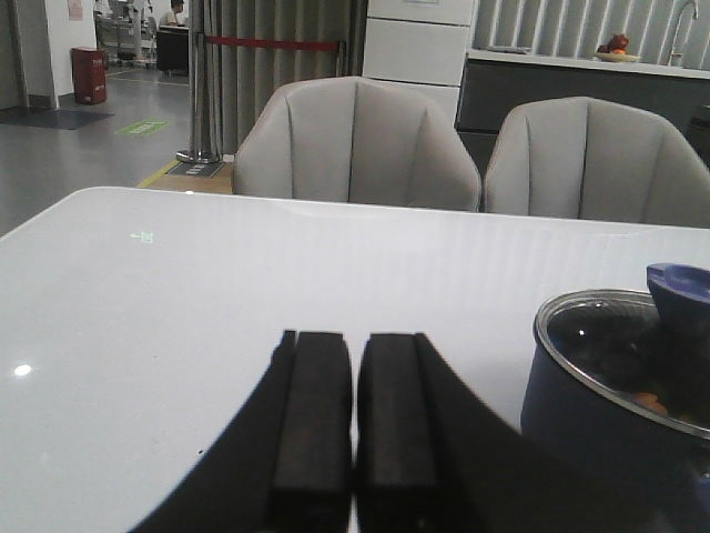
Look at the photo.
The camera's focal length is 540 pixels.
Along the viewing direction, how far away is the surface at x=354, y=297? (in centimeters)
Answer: 57.9 centimeters.
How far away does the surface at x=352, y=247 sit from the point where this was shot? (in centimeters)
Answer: 70.9 centimeters.
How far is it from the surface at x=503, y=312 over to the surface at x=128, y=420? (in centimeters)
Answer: 37.0 centimeters.
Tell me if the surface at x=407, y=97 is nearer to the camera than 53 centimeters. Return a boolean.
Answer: False
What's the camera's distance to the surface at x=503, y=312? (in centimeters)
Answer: 57.1 centimeters.
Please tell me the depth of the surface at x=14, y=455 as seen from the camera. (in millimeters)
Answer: 338 millimeters.
